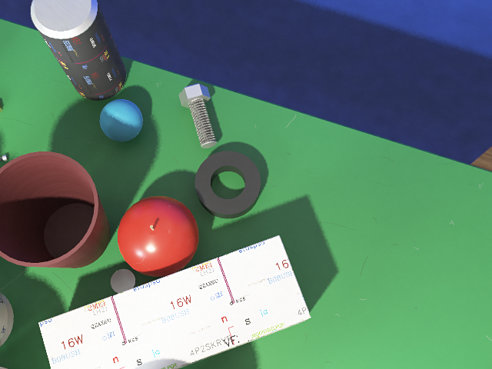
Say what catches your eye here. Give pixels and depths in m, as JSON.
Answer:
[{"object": "coin", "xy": [122, 280], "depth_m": 0.575}, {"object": "bolt", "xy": [199, 112], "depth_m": 0.598}]

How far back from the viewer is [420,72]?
3.687 feet

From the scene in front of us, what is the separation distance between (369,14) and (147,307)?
680mm

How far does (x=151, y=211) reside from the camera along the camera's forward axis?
1.738ft

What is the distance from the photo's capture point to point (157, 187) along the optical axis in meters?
0.600

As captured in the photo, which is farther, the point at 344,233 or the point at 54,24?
the point at 344,233

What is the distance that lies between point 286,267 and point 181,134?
0.592 ft

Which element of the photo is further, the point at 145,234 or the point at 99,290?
the point at 99,290

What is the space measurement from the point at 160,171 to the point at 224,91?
102mm

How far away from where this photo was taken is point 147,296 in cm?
50.4

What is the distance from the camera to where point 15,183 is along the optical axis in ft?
1.682

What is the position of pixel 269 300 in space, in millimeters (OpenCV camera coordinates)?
(19, 92, 503)

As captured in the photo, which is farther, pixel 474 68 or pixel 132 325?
pixel 474 68

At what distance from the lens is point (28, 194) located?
1.761 feet

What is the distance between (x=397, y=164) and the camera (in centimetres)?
60.6

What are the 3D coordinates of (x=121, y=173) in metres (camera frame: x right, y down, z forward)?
(-0.118, -0.011, 0.603)

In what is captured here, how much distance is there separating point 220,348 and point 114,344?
8.3 centimetres

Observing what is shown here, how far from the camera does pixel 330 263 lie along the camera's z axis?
581 millimetres
